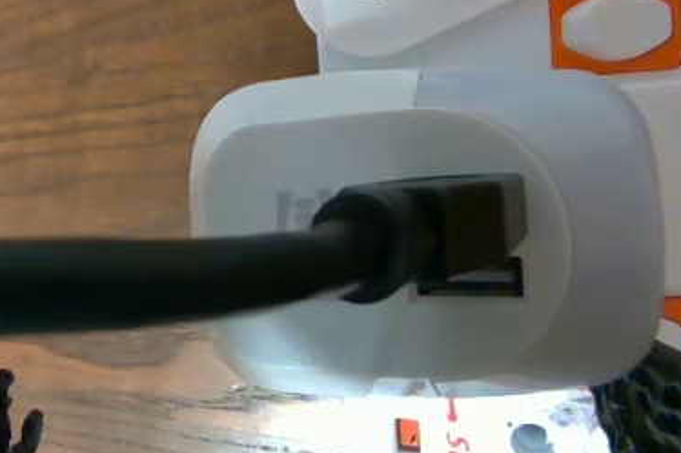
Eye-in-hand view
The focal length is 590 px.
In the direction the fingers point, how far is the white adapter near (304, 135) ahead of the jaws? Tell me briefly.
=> Approx. 0.7 centimeters.
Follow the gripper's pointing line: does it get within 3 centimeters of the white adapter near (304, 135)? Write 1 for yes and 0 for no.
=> 0
